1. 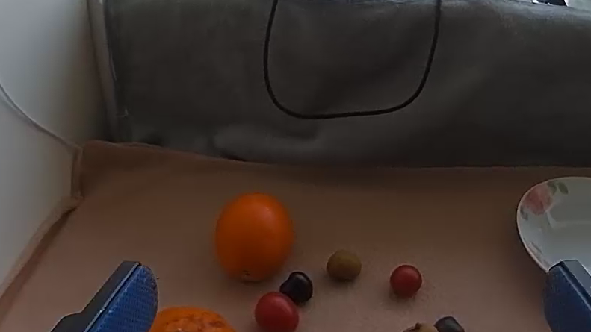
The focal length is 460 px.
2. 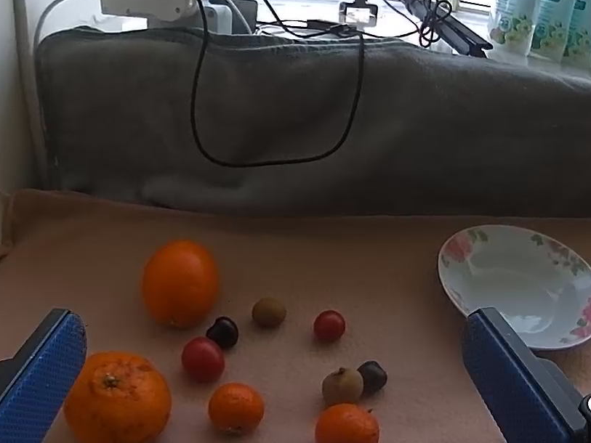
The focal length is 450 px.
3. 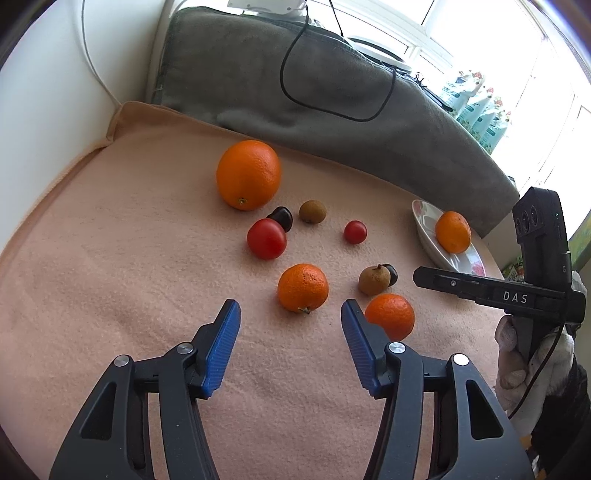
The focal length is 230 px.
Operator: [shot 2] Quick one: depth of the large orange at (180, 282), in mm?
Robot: Looks like 340mm.
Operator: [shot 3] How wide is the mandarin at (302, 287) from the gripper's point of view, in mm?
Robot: Best guess: 36mm.
